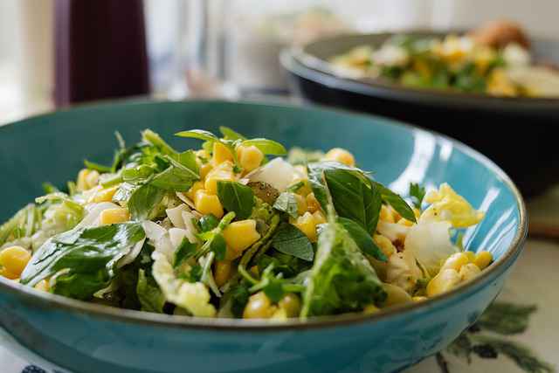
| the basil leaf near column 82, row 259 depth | 31.1 cm |
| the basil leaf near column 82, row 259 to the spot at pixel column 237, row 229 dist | 4.8 cm |
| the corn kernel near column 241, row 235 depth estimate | 32.2 cm |
